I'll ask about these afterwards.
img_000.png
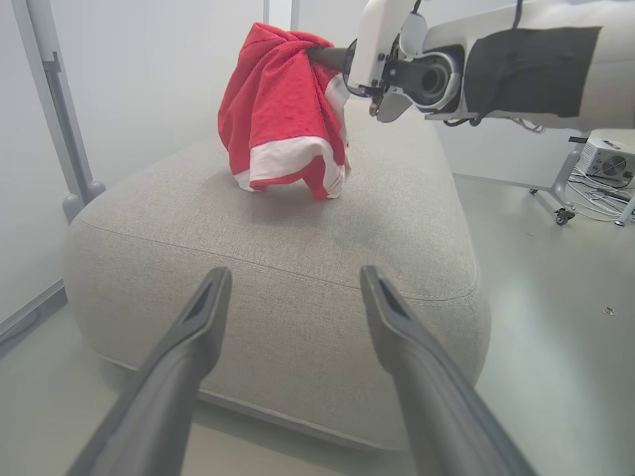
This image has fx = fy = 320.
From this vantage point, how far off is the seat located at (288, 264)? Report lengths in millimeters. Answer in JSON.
{"value_mm": 350}

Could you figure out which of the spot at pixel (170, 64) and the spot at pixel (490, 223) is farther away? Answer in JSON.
{"value": "spot at pixel (490, 223)"}

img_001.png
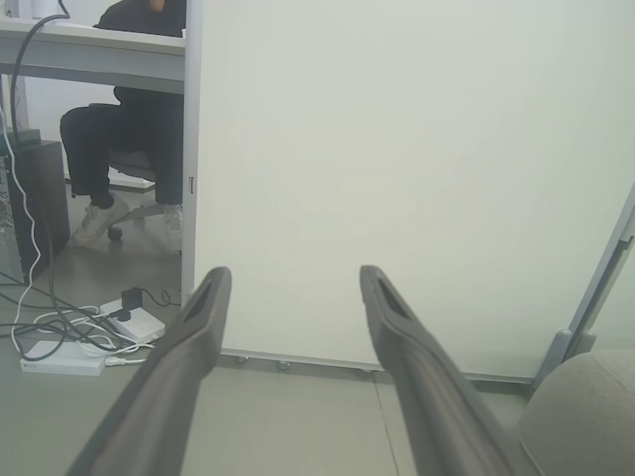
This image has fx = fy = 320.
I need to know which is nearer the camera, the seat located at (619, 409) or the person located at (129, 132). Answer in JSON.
{"value": "seat"}

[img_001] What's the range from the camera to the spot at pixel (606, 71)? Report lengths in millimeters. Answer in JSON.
{"value_mm": 640}

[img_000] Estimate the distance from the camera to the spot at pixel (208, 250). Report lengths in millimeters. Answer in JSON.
{"value_mm": 363}

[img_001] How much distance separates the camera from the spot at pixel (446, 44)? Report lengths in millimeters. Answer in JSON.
{"value_mm": 615}

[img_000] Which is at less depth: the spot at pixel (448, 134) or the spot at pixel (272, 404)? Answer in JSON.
{"value": "spot at pixel (272, 404)"}

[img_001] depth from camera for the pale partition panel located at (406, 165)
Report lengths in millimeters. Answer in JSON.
{"value_mm": 687}

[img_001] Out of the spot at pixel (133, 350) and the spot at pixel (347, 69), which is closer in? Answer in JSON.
{"value": "spot at pixel (347, 69)"}

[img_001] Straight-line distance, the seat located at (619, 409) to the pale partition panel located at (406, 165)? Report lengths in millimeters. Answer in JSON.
{"value_mm": 536}

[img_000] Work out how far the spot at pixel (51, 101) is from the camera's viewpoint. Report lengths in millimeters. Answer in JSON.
{"value_mm": 584}

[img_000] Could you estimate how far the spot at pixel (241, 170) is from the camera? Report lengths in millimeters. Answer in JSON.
{"value_mm": 404}

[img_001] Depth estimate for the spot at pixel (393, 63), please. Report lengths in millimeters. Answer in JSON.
{"value_mm": 621}

